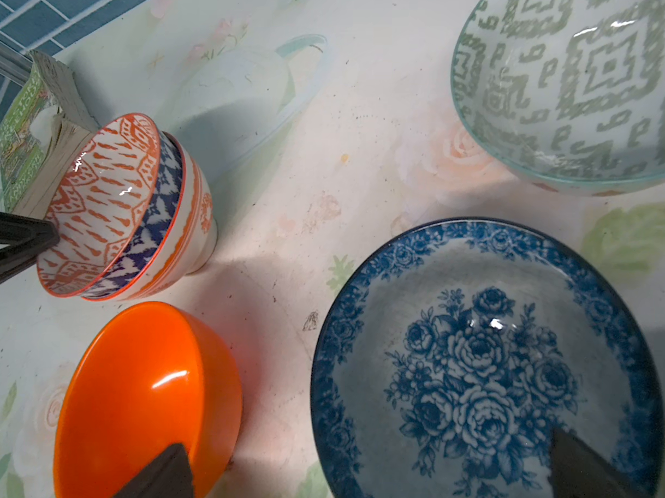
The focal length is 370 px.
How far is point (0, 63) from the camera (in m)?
0.61
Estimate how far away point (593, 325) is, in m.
0.13
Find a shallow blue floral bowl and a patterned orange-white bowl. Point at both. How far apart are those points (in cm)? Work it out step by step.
Shallow blue floral bowl: pixel (482, 342), depth: about 17.3 cm
Patterned orange-white bowl: pixel (107, 185), depth: about 27.0 cm
Difference across the image: about 25.8 cm
Depth difference = 27.0 - 17.3 = 9.7 cm
Total distance = sqrt(difference across the image^2 + depth difference^2) = sqrt(25.8^2 + 9.7^2) = 27.6 cm
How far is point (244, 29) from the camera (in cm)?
36.3
